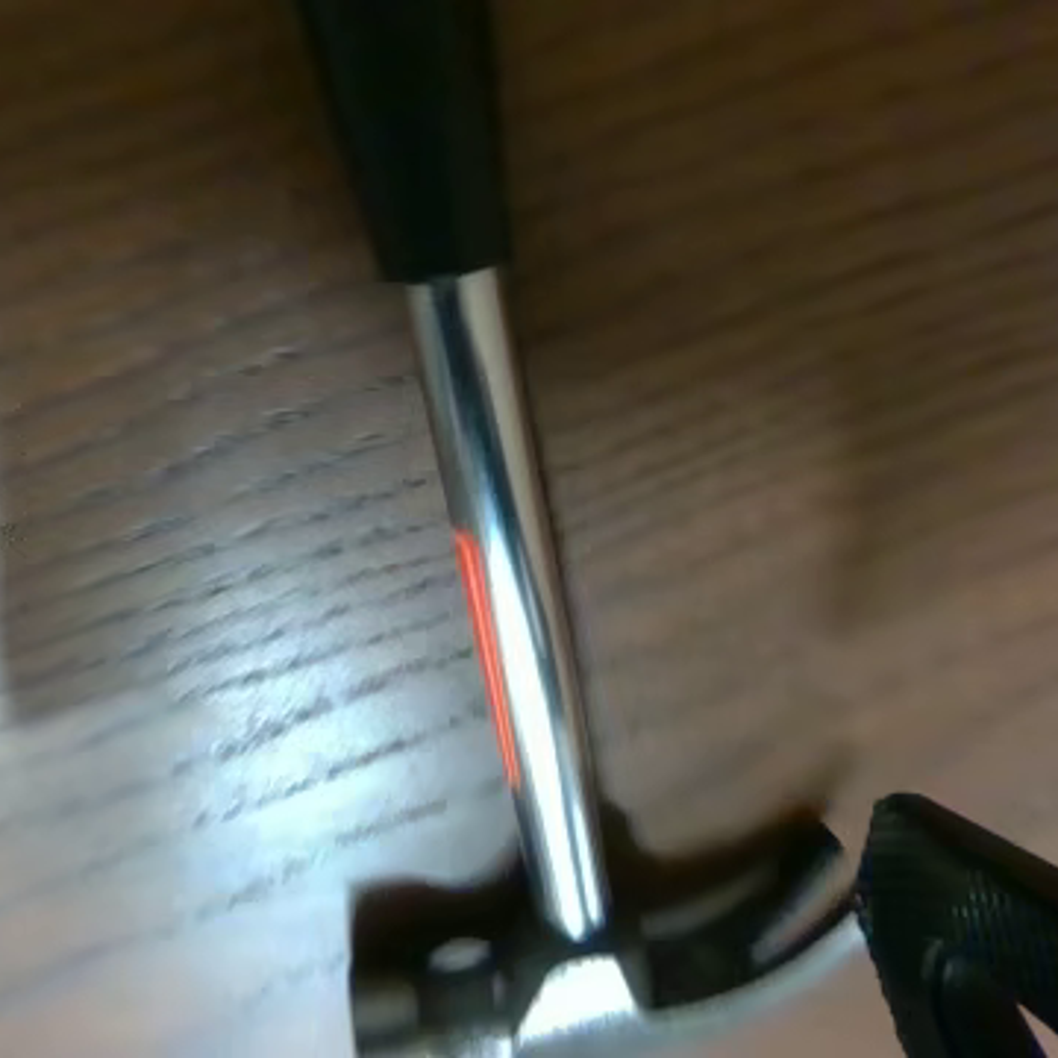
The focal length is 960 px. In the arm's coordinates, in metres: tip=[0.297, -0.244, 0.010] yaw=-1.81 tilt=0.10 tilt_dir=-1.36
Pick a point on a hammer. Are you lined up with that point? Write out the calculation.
Hammer: pixel (524, 965)
Where the gripper would land: (377, 749)
Gap right in the picture ≈ 0.018 m
Gap up in the picture ≈ -0.026 m
Picture right, in the arm's axes = (cos(yaw), sin(yaw)) = (cos(-1.81), sin(-1.81)) = (-0.237, -0.972)
Picture up, in the arm's axes = (-sin(yaw), cos(yaw)) = (0.972, -0.237)
Move = gap right × picture right + gap up × picture up = 0.018 × (-0.237, -0.972) + (-0.026) × (0.972, -0.237) = (-0.030, -0.011) m
Goal = tip + move = (0.297, -0.244) + (-0.030, -0.011) = (0.267, -0.255) m
Length of the move = √((-0.030)² + (-0.011)²) = 0.032 m
Lined up (within 0.02 m)? 0.032 ≥ 0.02, so no
